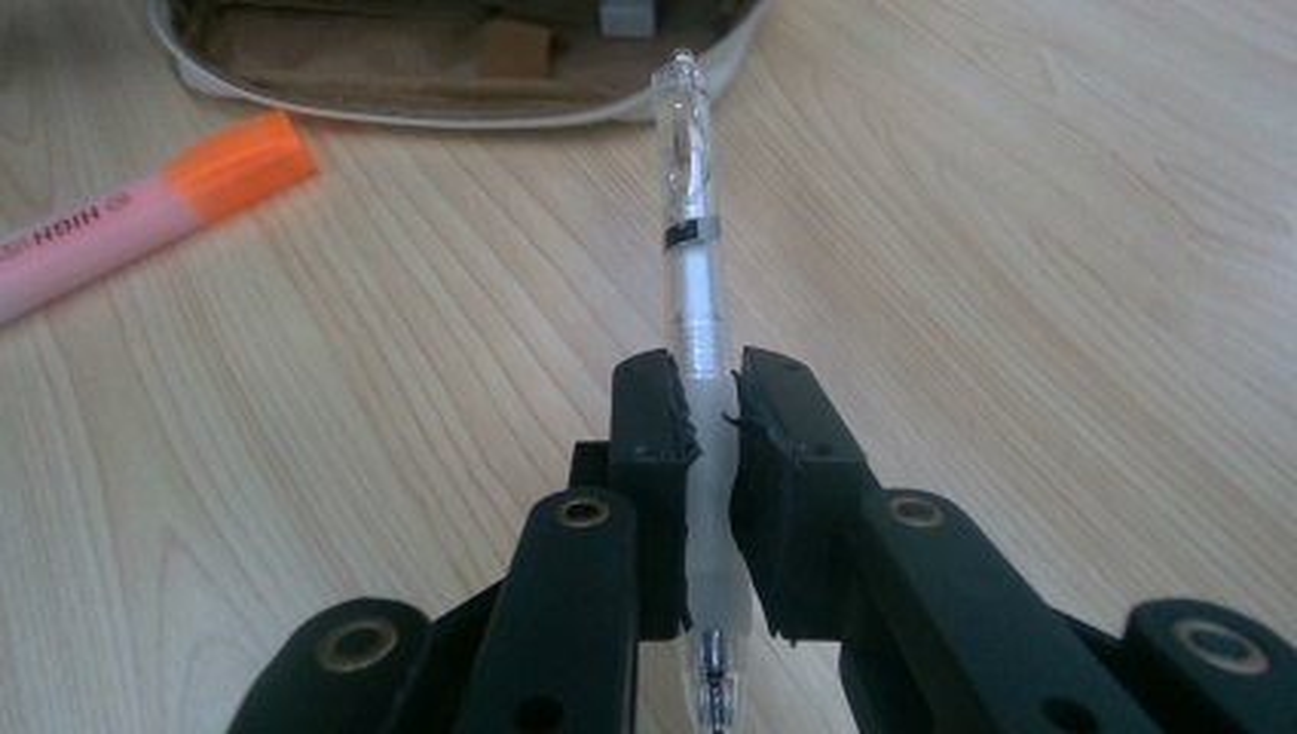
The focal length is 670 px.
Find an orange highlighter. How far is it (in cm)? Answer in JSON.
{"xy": [246, 160], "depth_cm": 20.7}
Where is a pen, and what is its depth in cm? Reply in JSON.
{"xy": [683, 108], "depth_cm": 12.6}
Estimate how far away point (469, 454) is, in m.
0.169
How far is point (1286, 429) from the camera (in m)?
0.155
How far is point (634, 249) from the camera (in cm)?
19.4
